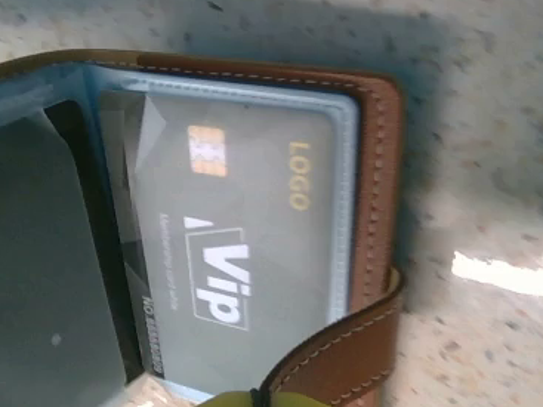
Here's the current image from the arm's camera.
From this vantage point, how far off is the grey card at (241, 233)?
Roughly 13.1 cm.
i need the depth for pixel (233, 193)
Roughly 12.7 cm.
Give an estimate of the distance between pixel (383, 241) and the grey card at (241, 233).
Roughly 3.2 cm.
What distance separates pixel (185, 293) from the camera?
Roughly 14.7 cm.
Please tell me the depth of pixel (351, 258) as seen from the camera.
Roughly 12.1 cm.
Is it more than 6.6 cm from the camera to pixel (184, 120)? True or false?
True.
